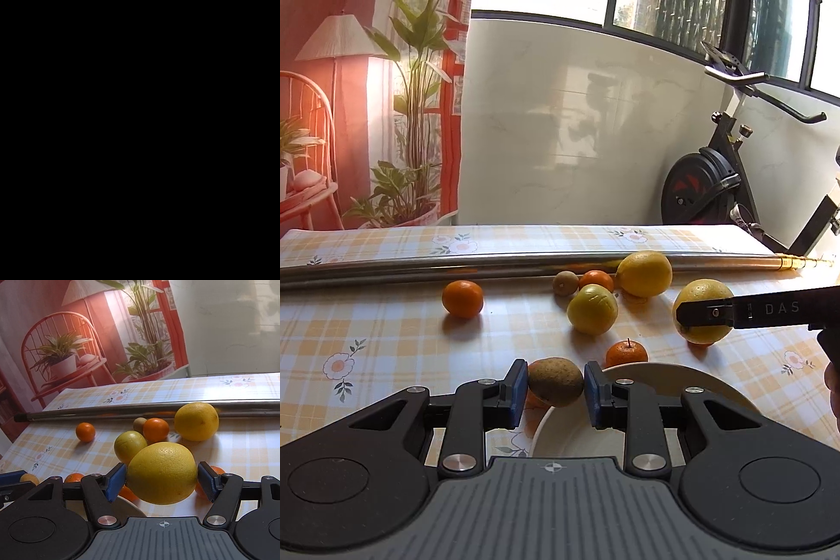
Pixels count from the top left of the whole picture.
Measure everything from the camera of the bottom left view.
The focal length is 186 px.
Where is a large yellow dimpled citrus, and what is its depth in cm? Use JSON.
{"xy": [162, 473], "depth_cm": 12.3}
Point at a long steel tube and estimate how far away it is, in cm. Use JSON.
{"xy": [270, 407], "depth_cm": 24.2}
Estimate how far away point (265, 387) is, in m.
0.318
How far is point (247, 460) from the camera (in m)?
0.213
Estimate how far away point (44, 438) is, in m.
0.386
